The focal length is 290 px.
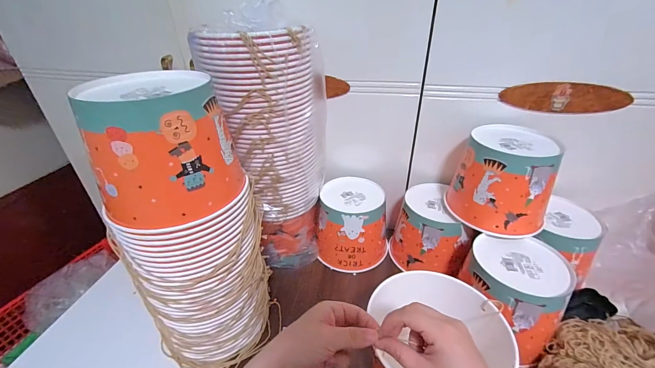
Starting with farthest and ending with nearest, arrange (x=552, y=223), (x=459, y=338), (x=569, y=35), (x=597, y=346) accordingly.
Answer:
(x=569, y=35)
(x=552, y=223)
(x=597, y=346)
(x=459, y=338)

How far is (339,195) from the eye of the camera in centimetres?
59.9

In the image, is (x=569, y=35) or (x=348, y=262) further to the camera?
(x=569, y=35)

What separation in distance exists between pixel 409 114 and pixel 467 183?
230 millimetres

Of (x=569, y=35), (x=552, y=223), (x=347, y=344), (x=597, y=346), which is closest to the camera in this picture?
(x=347, y=344)

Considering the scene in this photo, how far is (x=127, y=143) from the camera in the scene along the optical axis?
27.3 cm

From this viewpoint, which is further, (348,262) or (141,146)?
(348,262)

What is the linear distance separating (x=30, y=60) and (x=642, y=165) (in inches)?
57.07

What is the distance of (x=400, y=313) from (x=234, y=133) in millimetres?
323

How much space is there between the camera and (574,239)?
19.08 inches

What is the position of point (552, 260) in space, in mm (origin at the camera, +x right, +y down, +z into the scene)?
(337, 114, 440)

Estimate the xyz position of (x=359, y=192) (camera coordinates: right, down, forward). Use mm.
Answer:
(66, 17, 612)

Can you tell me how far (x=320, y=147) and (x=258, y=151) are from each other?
4.63 inches

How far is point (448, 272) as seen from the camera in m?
0.544

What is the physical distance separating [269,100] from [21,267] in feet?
3.437

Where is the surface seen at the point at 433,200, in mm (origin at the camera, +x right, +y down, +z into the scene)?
(210, 33, 580)

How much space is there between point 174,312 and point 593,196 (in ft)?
2.721

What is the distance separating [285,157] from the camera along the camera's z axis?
0.462m

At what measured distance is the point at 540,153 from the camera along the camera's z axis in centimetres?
44.4

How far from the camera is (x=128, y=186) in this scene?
29.4 cm

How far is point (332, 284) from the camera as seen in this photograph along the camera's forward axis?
1.864 feet

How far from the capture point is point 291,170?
0.477 metres

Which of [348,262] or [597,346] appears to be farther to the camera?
[348,262]
